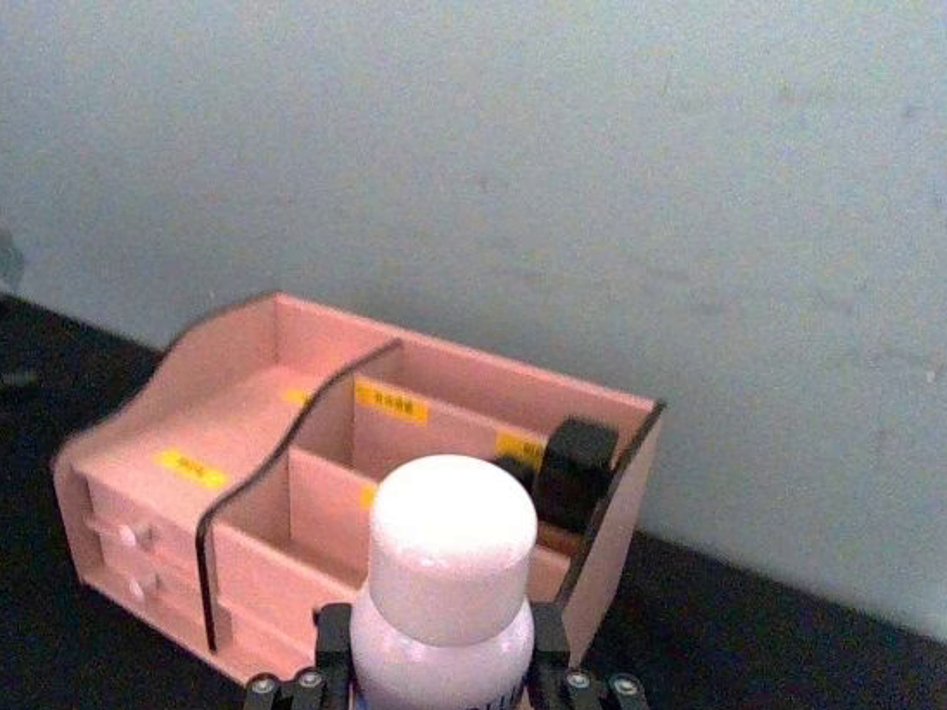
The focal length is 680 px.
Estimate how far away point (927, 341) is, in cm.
37.1
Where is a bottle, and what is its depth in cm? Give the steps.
Location: (439, 621)
Edges: (351, 614), (531, 620)
Apparent size = √((531 − 351)² + (620 − 614)²) = 180 px
Physical size ≈ 3.8 cm
Distance = focal length × physical size / apparent size = 680 × 3.8 / 180 = 14.4 cm
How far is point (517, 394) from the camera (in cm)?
40.5
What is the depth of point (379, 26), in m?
0.46
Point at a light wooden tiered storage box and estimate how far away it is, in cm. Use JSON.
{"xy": [213, 501], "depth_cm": 35.7}
